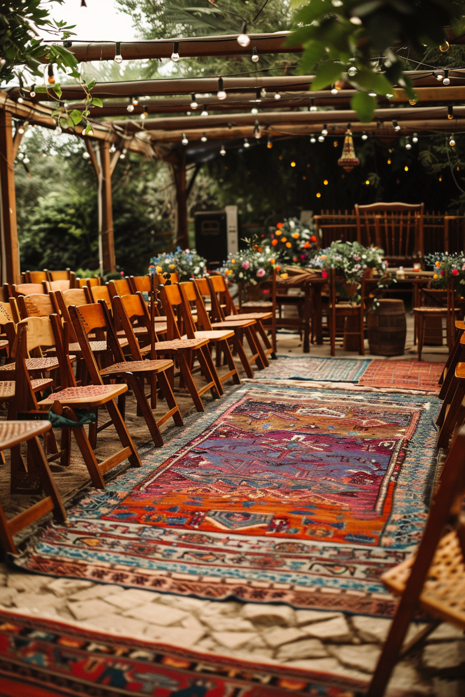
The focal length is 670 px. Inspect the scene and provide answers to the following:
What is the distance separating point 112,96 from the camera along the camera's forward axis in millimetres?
8406

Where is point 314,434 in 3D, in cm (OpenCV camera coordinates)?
(56, 59, 452)

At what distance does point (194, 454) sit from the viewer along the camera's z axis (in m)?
4.15

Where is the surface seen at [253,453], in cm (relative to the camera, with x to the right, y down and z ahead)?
(13, 65, 414)

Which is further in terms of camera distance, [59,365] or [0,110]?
[0,110]

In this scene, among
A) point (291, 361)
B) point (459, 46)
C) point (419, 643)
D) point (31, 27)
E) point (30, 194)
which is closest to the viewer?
point (419, 643)

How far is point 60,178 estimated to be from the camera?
1948 cm

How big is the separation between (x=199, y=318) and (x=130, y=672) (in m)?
4.33

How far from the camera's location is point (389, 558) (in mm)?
2703

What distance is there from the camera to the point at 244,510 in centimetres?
325

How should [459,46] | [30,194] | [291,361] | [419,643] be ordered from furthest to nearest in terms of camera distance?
[30,194] → [459,46] → [291,361] → [419,643]

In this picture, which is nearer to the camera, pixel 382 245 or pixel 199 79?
pixel 199 79

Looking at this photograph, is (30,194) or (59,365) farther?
(30,194)

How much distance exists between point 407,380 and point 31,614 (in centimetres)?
461

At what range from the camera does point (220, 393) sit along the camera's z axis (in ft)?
18.6

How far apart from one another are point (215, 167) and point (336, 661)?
14.3m

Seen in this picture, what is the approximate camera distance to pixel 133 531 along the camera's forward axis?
302 centimetres

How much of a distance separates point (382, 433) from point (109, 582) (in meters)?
2.48

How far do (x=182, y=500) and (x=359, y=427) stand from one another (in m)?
1.76

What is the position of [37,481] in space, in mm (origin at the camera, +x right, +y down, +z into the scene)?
(-1032, 703, 3514)

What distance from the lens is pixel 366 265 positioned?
7.73m

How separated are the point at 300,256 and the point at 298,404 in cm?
626

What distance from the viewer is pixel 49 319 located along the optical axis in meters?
3.72
